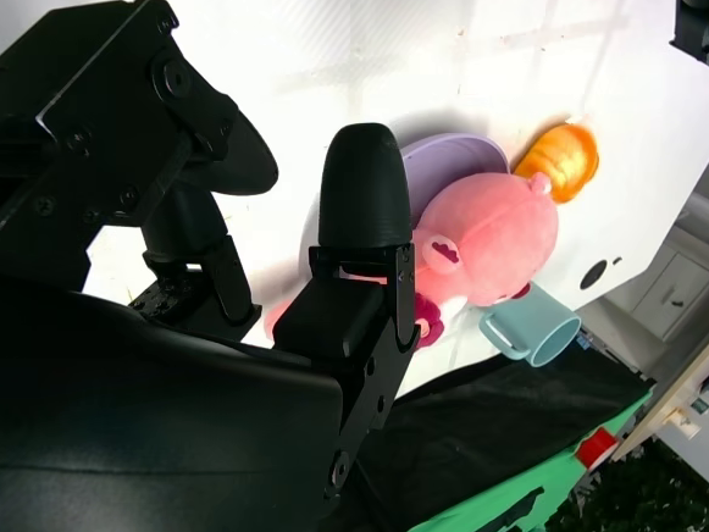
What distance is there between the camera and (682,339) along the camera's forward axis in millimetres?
2093

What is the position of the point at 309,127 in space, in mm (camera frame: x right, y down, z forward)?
(-30, -91, 316)

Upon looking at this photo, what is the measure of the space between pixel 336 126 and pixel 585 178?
280 millimetres

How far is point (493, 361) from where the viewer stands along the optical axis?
106.4 centimetres

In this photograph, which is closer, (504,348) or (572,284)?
(504,348)

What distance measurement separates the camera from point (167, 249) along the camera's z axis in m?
0.122

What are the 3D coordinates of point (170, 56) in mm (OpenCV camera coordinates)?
(-31, -36, 82)

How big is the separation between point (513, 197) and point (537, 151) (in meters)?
0.123

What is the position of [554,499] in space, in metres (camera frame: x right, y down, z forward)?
(0.523, 0.611, 1.238)

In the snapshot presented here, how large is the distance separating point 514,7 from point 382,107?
127mm

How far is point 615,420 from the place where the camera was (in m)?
1.057

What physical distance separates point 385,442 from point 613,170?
0.616 m

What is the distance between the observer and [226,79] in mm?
269

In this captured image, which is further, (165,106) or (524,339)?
(524,339)

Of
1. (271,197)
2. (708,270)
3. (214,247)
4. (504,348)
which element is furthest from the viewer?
(708,270)

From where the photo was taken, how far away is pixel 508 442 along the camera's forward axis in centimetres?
95.7

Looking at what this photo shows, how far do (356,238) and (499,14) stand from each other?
0.982 feet

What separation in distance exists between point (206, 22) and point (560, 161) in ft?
1.101

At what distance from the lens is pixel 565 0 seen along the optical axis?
0.379m

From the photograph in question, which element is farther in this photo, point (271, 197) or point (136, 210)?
point (271, 197)

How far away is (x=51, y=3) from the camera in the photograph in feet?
0.679

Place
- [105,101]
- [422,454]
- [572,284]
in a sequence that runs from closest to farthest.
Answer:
[105,101] < [572,284] < [422,454]

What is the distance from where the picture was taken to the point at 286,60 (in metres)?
0.281
